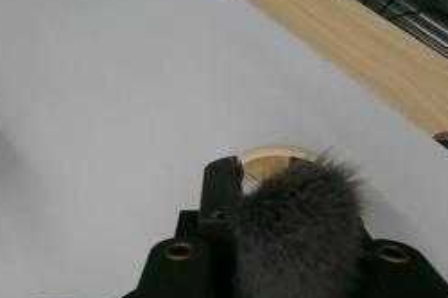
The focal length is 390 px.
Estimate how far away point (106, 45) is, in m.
0.437
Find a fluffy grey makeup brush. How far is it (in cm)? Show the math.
Pixel: (298, 254)
Edges: (235, 244), (361, 244)
Span in the image = 361 - 235 = 126 px
True span ≈ 2.3 cm
Depth = focal length · true span / span in the image = 390 · 2.3 / 126 = 7.1 cm
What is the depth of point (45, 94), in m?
0.422
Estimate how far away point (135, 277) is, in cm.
32.9
